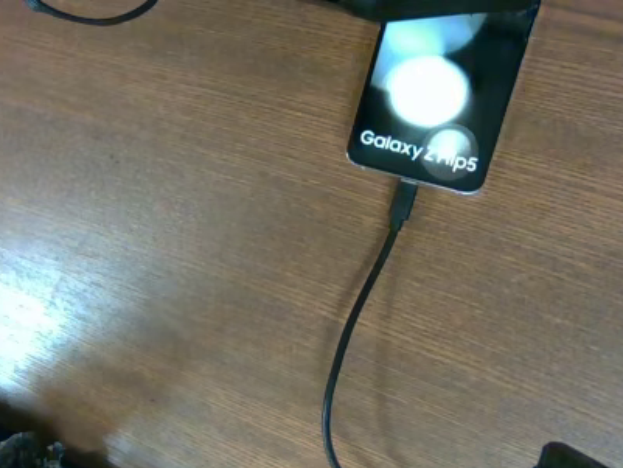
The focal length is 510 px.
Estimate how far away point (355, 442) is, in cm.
28.1
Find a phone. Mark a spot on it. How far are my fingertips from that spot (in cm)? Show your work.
Where the fingertips would meet: pixel (295, 464), depth ≈ 9.5 cm
Phone: pixel (448, 59), depth ≈ 25.4 cm
Ahead = object depth - fingertip depth = 25.4 - 9.5 = 15.9 cm
Right of the fingertips ≈ 7.7 cm
Down from the fingertips ≈ -14.6 cm
Total distance = sqrt(ahead^2 + right^2 + down^2) = sqrt(15.9^2 + 7.7^2 + (-14.6)^2) = 22.9 cm
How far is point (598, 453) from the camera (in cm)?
24.4
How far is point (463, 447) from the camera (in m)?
0.263
